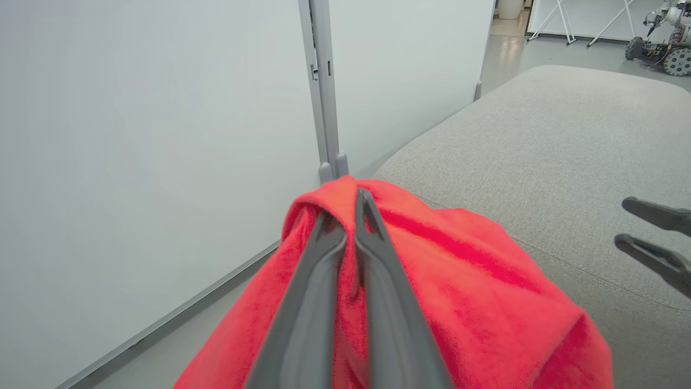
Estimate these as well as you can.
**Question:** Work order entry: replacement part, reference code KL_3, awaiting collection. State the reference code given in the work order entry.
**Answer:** The reference code is KL_3.

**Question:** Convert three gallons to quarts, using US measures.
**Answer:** Three US gallons equal 12 quarts.

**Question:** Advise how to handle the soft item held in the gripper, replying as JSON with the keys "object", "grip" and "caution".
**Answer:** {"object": "red fabric", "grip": "pinch a gathered fold firmly between the fingertips", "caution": "lift slowly so the loose cloth does not slip or snag"}

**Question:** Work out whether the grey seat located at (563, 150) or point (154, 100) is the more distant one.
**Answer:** The grey seat located at (563, 150) is further away.

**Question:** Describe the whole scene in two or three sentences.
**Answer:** A dark gripper in the foreground holds a bunched piece of bright red fabric near a grey upholstered surface. Plain white panels stand behind it, and a second pair of dark gripper fingers reaches in from the right. In the background, a wheeled robot sits on the floor near some white metal legs.

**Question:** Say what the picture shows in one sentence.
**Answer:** The picture shows a gripper pinching a red cloth beside a grey padded surface, with white panels behind it.

